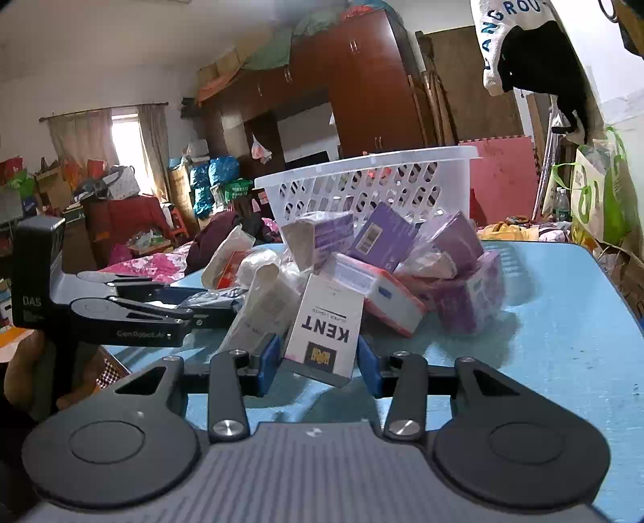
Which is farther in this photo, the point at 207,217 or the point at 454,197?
the point at 207,217

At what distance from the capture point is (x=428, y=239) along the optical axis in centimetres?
18.8

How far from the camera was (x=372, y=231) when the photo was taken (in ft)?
0.743

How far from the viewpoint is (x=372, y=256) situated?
0.726 feet

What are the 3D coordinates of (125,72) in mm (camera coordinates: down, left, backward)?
(-2650, 2610, -2750)

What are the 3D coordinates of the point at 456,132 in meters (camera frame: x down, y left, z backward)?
(-1.271, -1.290, -2.395)

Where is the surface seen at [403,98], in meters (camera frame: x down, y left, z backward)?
(-1.405, -0.697, -2.121)

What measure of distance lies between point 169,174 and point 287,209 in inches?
152.08

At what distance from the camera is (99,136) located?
104.46 inches

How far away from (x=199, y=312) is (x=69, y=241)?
3015 mm

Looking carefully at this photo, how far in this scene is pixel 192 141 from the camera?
3.530 metres

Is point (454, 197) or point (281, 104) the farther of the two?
point (281, 104)

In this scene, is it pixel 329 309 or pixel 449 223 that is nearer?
pixel 329 309

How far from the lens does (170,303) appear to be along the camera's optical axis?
11.06 inches

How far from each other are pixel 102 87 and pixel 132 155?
3.630ft

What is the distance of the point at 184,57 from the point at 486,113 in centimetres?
381.7

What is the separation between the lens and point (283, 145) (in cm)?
349.8

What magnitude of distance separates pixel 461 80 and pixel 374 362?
304.2 centimetres

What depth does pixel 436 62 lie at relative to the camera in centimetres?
222.1

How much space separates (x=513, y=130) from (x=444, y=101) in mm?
705

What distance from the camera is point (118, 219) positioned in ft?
8.458

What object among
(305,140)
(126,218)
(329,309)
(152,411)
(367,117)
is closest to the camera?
(152,411)

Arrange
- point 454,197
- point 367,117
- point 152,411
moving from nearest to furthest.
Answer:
point 152,411 < point 454,197 < point 367,117
